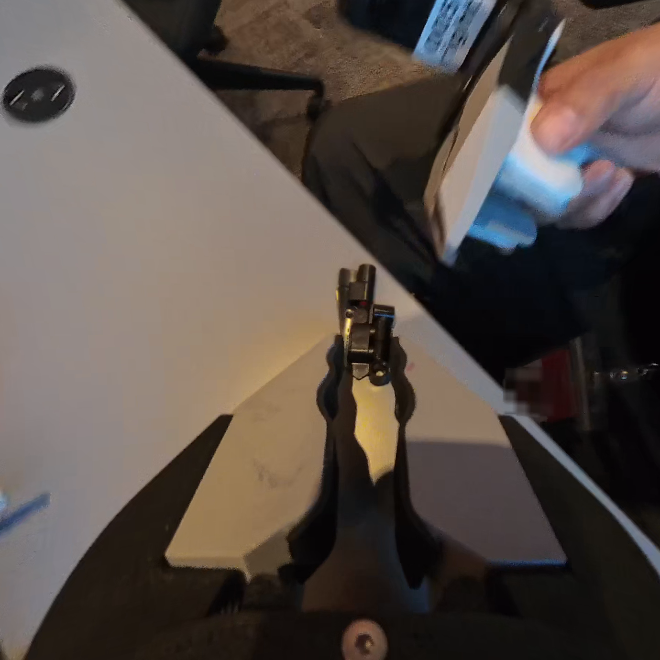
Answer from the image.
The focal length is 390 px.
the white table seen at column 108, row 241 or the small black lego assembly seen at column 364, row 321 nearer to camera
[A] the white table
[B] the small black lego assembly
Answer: B
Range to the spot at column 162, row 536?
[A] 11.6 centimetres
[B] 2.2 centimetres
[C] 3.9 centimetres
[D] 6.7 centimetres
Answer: D
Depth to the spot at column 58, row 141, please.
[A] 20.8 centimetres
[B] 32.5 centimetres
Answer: A
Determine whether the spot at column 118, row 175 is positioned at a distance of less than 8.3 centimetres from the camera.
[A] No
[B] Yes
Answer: A
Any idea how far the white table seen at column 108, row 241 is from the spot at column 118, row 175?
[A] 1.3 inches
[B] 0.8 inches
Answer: A
